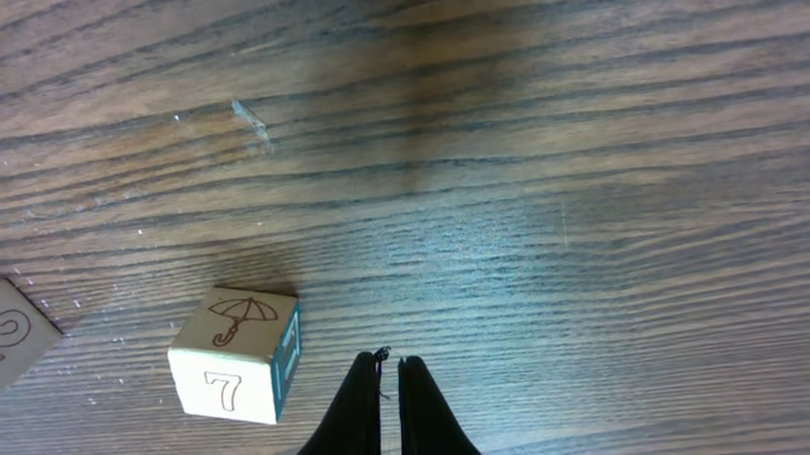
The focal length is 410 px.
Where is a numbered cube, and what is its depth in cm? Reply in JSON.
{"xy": [234, 351], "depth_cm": 11.8}
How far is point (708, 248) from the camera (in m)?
0.121
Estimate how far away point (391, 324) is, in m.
0.145
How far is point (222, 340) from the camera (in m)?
0.121
